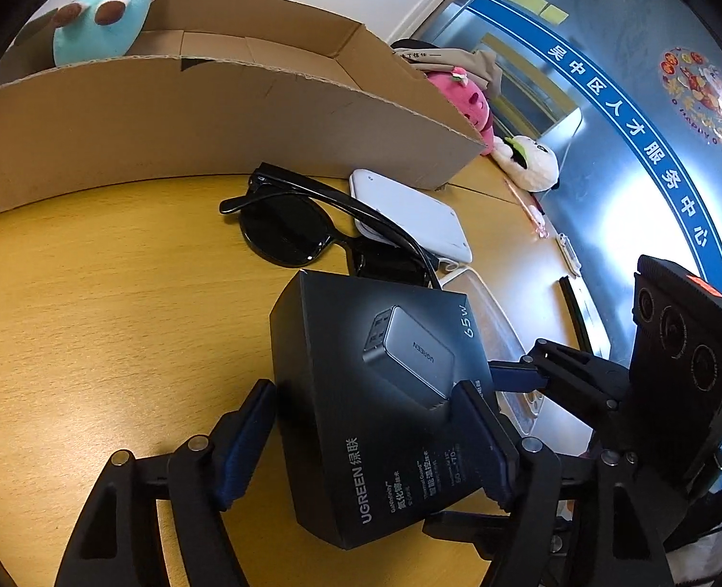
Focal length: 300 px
What distance separates the spot at pixel (x=454, y=443) from the camera, in cm? Just the number. Answer: 10.6
Which of the two, the spot at pixel (x=149, y=264) or the spot at pixel (x=363, y=429), is further from the camera? Answer: spot at pixel (x=149, y=264)
Calculate the distance from the spot at pixel (x=392, y=551) to the spot at pixel (x=140, y=469). Give it in cm. Just the number. Answer: 12.3
What's the z-distance of the spot at pixel (x=392, y=551) from the camera, in cm? Just the number. Answer: 10.5
How far is the spot at pixel (x=363, y=429) located from the spot at pixel (x=149, y=264), in cm? Just the number. Answer: 12.0
Guess how far the spot at pixel (x=140, y=469) is from the lens. Give it in cm. Just the number. Answer: 5.7
Find the depth of the spot at pixel (x=175, y=231). Give it in cm. Just the number. Answer: 12.9
